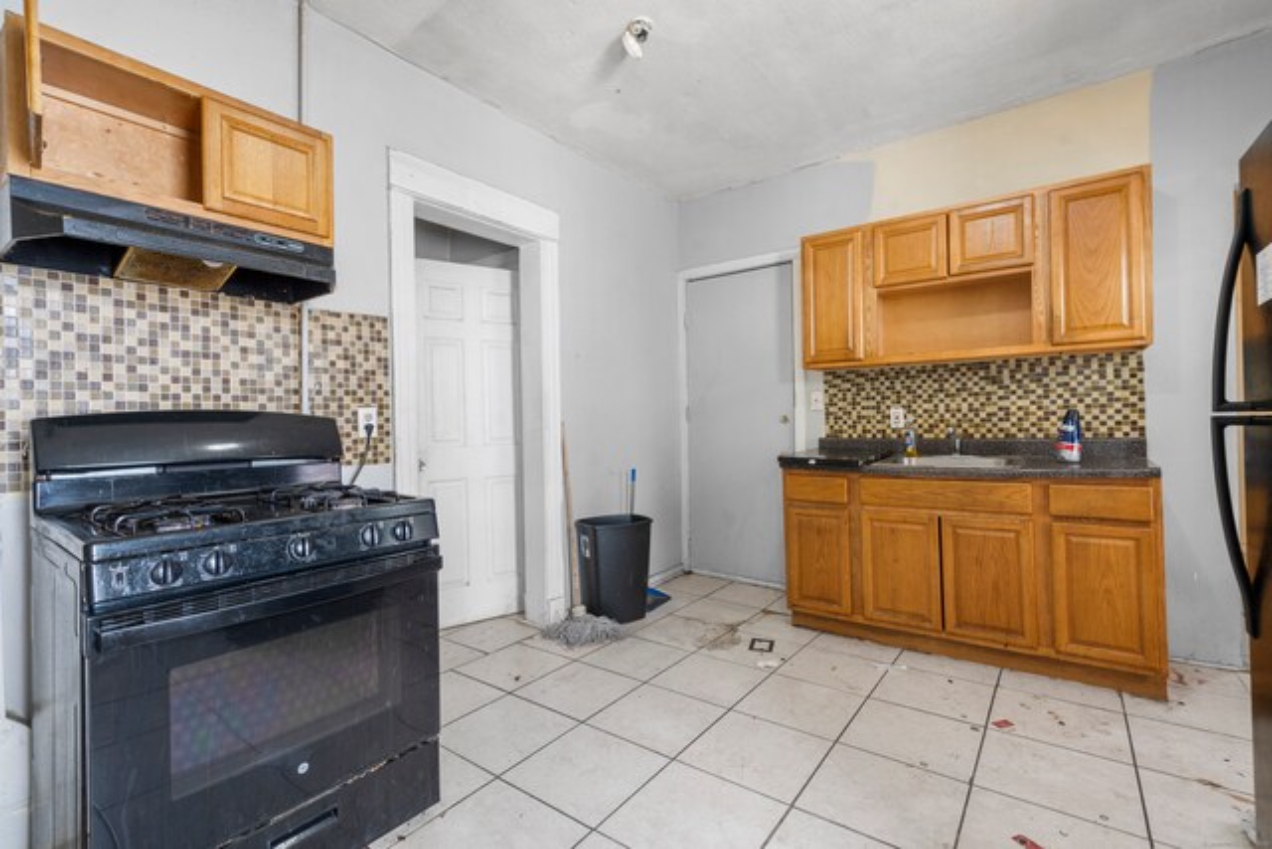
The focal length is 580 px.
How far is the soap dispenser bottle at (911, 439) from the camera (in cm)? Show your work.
Opposite edges: (911, 419), (911, 458)
True size ~ 22.1 cm
Size in the image = 458 - 419 = 39 px
Depth = focal length * true size / size in the image = 580 * 22.1 / 39 = 328.7 cm
